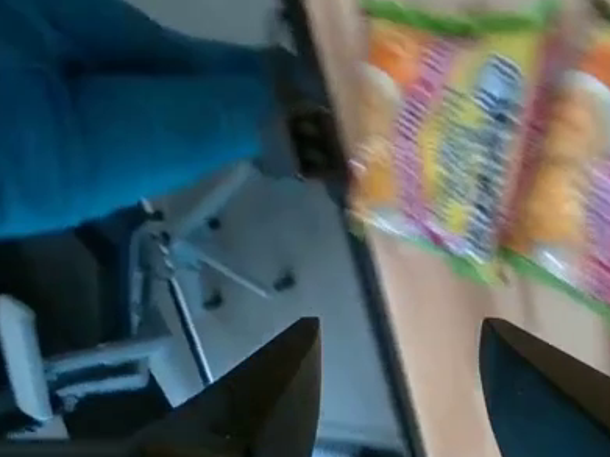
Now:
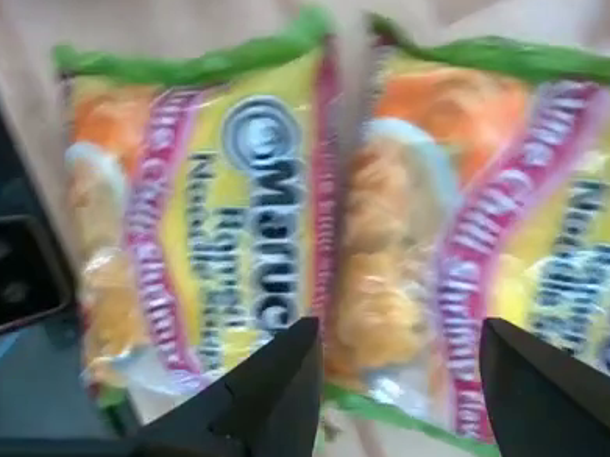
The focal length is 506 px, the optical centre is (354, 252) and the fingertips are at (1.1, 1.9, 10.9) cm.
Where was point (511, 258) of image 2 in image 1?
out of view
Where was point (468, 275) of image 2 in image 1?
out of view
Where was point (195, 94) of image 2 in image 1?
[455, 45]
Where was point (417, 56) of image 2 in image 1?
out of view
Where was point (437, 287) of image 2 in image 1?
[596, 199]
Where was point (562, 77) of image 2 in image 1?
out of view
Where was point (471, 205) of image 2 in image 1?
out of view
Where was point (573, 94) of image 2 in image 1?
out of view
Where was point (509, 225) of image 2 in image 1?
out of view
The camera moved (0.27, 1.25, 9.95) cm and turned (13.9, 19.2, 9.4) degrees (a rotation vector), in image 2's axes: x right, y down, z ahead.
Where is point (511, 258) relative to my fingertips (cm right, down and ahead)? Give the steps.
In image 1: out of view, so can't triangulate
Depth ≈ 14.1 cm
Right of the camera = (x - centre x) × depth / focal length = (511 - 354) × 14.1 / 506 = 4.4 cm
Down from the camera = (y - centre y) × depth / focal length = (258 - 252) × 14.1 / 506 = 0.2 cm
Offset = (right, down, depth) - fingertips = (4.4, 0.2, 14.1) - (1.1, 1.9, 10.9) = (3.3, -1.7, 3.2) cm
Between the fingers? no
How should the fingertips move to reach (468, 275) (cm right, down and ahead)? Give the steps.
In image 1: out of view, so can't triangulate
Depth ≈ 14.7 cm
Right of the camera = (x - centre x) × depth / focal length = (468 - 354) × 14.7 / 506 = 3.3 cm
Down from the camera = (y - centre y) × depth / focal length = (275 - 252) × 14.7 / 506 = 0.7 cm
Offset = (right, down, depth) - fingertips = (3.3, 0.7, 14.7) - (1.1, 1.9, 10.9) = (2.2, -1.2, 3.8) cm
Between the fingers? no
